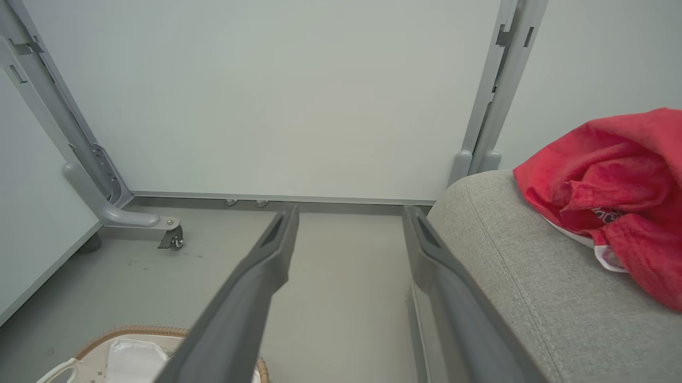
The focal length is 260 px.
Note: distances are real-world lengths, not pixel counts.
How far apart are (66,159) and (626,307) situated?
95.3 cm

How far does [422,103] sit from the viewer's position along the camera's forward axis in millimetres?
572

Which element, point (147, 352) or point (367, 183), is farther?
point (367, 183)

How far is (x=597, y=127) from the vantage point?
249 millimetres

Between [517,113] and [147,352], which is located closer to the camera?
[147,352]

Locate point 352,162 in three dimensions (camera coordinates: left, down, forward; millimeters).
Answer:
(-31, -70, 671)

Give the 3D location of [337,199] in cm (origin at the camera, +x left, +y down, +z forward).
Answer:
(1.0, 2.8, 74.6)

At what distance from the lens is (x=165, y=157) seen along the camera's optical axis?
27.53 inches

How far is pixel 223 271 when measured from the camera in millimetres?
644

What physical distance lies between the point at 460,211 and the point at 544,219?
0.305 feet

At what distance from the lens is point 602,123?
0.241 meters

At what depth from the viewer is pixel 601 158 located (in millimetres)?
230

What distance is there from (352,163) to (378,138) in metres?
0.094

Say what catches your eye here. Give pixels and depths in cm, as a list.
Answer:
- seat [533,277]: 23.5 cm
- red garment [613,186]: 20.9 cm

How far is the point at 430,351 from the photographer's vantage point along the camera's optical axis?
35.5 centimetres

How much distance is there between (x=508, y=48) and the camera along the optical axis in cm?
50.3

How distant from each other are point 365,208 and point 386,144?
25.5 cm
